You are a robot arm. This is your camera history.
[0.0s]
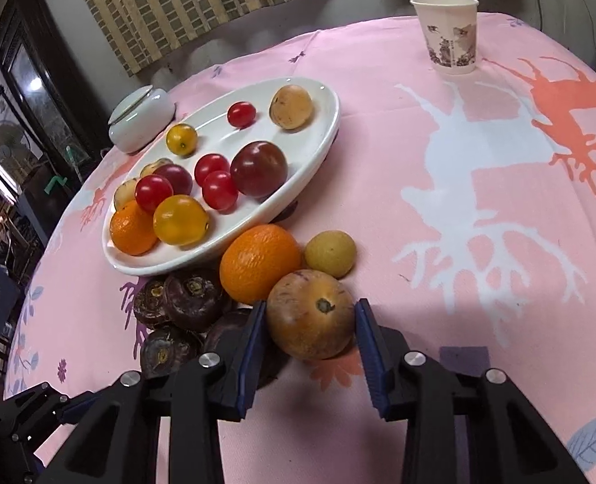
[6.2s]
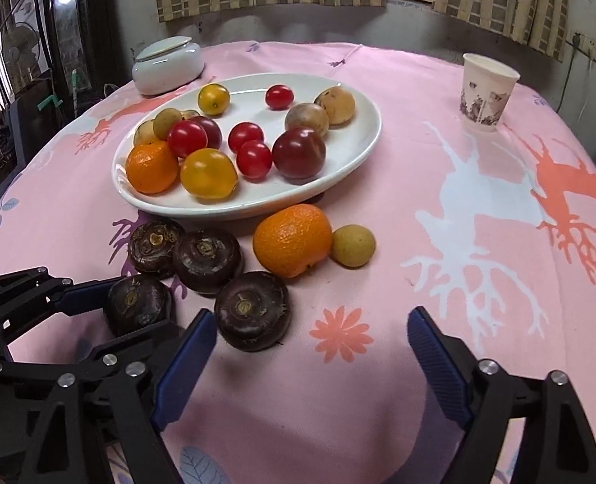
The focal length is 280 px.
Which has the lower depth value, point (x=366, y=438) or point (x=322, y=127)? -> point (x=366, y=438)
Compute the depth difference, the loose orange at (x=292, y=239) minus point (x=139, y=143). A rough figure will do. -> -5 cm
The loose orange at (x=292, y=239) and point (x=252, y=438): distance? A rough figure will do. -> 11 cm
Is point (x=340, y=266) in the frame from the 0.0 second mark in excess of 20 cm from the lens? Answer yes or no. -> no
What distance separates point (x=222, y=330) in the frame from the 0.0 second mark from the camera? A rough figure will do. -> 14 cm
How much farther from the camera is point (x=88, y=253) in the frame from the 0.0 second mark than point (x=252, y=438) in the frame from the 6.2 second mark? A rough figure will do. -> 18 cm
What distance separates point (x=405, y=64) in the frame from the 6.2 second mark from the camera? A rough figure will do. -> 39 cm
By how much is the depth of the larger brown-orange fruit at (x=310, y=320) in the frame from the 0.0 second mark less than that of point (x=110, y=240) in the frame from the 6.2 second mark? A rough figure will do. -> 8 cm
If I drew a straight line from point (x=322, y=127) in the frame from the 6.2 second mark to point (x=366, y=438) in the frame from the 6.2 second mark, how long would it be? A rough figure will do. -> 23 cm
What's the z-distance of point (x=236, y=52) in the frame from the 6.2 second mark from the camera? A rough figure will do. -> 46 cm
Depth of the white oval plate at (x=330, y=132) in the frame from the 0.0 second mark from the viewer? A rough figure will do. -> 17 cm
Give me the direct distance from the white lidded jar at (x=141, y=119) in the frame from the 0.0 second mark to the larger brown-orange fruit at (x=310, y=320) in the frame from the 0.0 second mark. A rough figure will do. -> 46 cm
